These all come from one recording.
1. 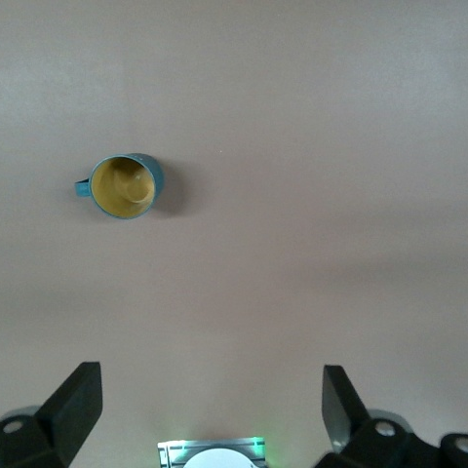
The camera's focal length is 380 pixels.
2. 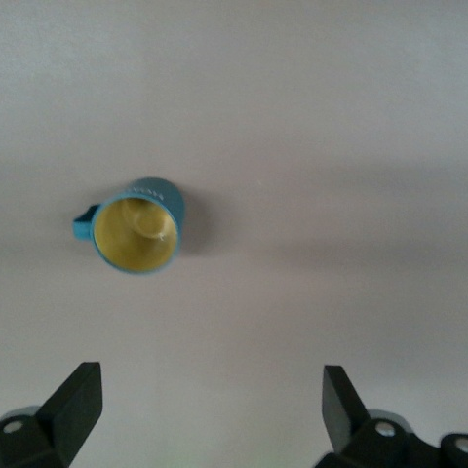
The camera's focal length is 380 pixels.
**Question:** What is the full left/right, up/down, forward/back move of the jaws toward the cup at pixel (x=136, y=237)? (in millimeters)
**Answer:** 109 mm to the left / 25 mm up / 286 mm forward

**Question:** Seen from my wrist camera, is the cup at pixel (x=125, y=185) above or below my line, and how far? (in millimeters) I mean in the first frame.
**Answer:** 87 mm up

